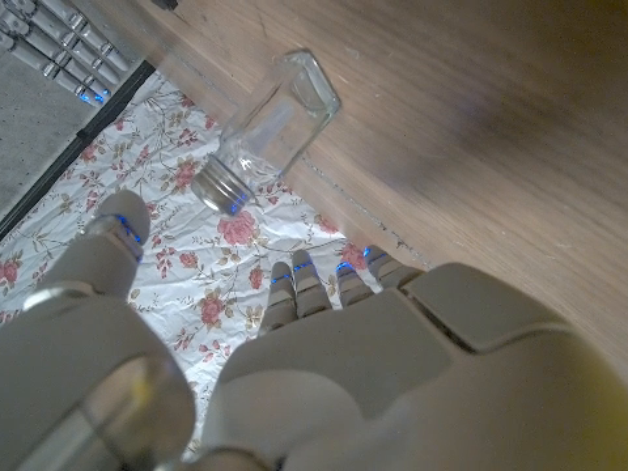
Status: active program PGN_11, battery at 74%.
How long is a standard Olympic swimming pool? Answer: 50 metres
closest to cam between the spot at pixel column 104, row 148 and the spot at pixel column 510, row 221? Answer: the spot at pixel column 510, row 221
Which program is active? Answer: The active program is PGN_11.
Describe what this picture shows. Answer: A grey robot hand with blue-lit fingertips reaches toward a clear glass container with a metal lid, lying near a floral cloth and a wooden surface, with part of another robotic hand in the corner.
Looking at this photo, what's the depth of the shaker near column 267, row 131? Answer: 6.8 inches
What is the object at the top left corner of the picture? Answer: Part of a robotic hand
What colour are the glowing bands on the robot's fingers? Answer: The glowing bands are blue.
